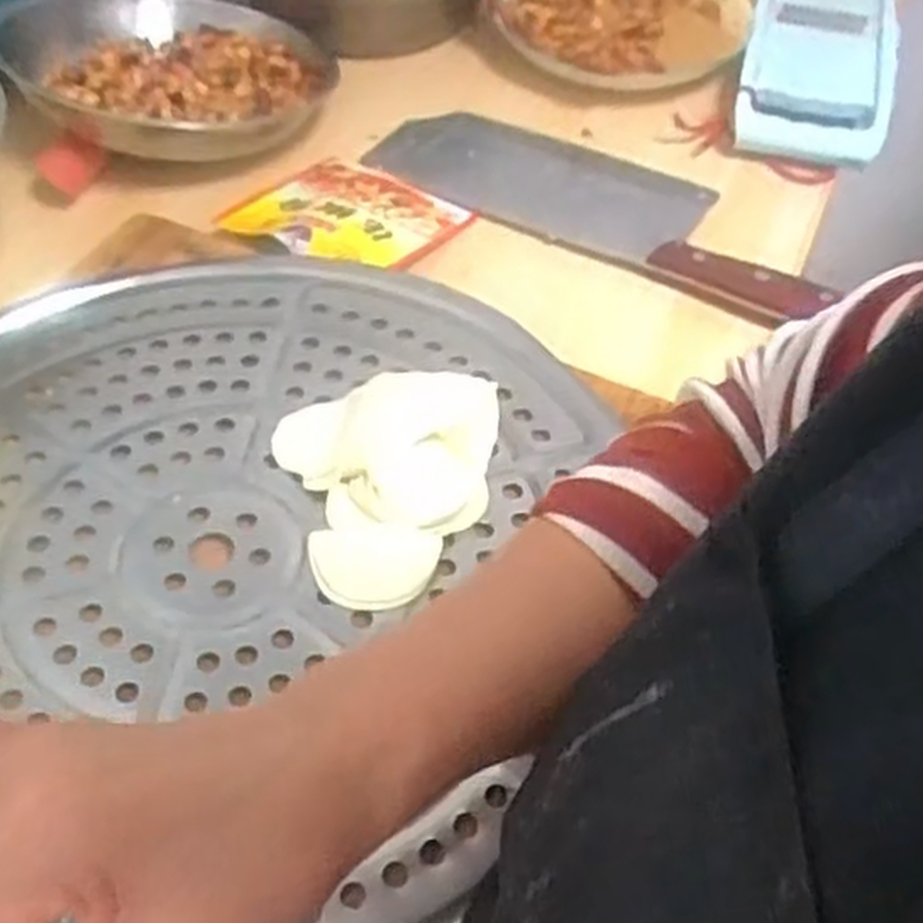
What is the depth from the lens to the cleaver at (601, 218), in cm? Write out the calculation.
Edge pixels: (393, 131), (834, 297)
Physical size across the view: about 30.4 cm
Size in pixels = sqrt((834 - 393)^2 + (297 - 131)^2) = 471 px
Focal length: about 1100 px
Depth = focal length * physical size / size in pixels = 1100 * 30.4 / 471 = 71.0 cm
